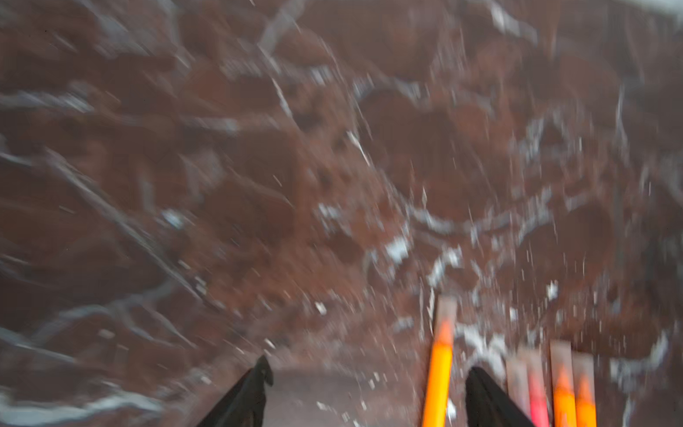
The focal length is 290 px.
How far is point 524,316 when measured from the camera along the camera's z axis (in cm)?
25.1

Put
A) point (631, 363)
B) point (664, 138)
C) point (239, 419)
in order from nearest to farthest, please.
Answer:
point (239, 419)
point (631, 363)
point (664, 138)

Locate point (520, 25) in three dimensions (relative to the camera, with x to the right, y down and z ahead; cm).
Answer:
(21.5, -21.1, 33.9)

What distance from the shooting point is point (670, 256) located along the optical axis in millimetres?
298

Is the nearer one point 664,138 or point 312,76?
point 312,76

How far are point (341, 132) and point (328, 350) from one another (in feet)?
0.554

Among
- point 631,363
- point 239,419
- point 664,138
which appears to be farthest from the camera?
point 664,138

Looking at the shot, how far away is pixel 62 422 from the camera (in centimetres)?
18.6

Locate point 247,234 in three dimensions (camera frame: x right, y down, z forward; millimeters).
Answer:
(-70, 15, 229)

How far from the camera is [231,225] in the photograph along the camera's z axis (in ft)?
0.750

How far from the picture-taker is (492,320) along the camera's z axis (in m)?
0.245

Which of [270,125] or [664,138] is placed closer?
[270,125]

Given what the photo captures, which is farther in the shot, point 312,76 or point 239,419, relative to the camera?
point 312,76

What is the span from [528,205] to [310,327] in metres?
0.235

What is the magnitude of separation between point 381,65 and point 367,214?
14.4 cm

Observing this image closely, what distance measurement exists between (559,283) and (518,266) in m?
0.047

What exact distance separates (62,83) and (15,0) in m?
0.073

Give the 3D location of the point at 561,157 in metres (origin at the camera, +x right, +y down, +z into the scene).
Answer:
(0.240, -0.056, 0.302)

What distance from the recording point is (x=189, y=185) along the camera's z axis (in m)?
0.231

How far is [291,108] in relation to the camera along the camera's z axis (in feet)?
0.854

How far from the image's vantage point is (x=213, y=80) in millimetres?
254

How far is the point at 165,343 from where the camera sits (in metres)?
0.204

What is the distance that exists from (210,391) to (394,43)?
0.321 metres
